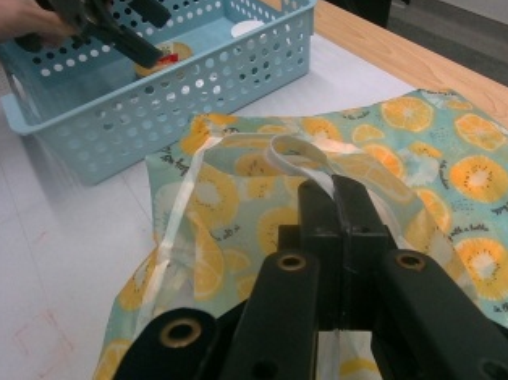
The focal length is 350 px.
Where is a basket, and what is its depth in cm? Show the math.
Position in the image: (105, 117)
Opposite edges: (12, 128), (312, 11)
Apparent span = sqrt((312 - 12)^2 + (128 - 11)^2) = 322 px
True span: about 28.1 cm
Depth = focal length * true span / apparent span = 350 * 28.1 / 322 = 30.5 cm
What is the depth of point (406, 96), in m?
0.37
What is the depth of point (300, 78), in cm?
41.3
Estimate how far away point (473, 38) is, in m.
1.56
